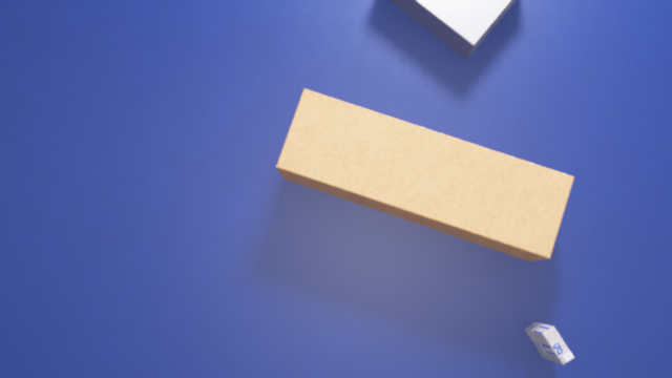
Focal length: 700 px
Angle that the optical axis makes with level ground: 82°
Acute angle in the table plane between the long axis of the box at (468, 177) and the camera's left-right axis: 19°
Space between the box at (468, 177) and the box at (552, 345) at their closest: 2.0 inches
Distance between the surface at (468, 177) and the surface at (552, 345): 5.6 inches
